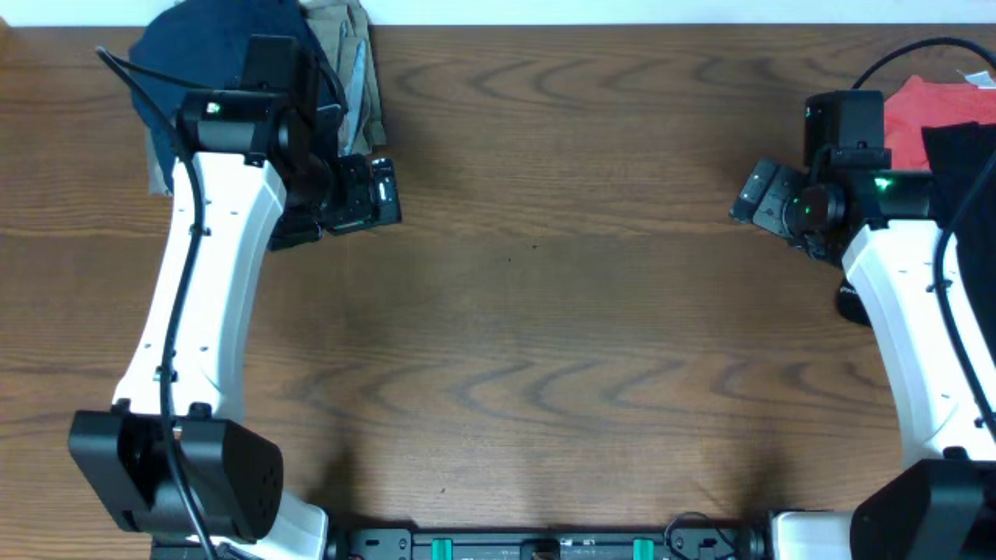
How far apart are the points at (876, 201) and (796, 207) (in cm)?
14.8
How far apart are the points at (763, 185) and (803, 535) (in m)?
0.34
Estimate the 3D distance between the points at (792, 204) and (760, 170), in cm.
6.9
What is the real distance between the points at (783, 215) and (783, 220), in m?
0.005
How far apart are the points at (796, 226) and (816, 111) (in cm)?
11.0
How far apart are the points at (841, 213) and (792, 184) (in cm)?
17.9
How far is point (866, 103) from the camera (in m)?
0.58
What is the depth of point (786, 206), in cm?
70.4
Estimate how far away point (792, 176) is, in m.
0.70
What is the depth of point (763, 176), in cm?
73.0
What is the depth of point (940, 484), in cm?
39.7
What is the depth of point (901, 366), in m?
0.47
